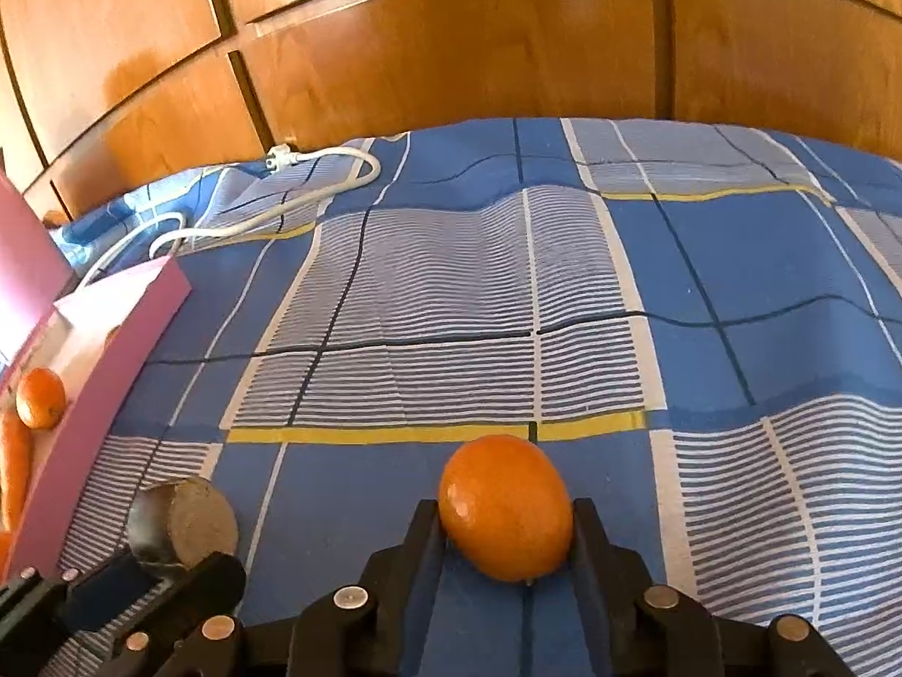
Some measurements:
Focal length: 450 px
Q: Edge to edge, how wide is the orange?
1. 66 mm
2. 33 mm
A: 2
Q: Which is further into the scene, the bedspread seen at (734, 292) or the orange?
1. the orange
2. the bedspread
A: 2
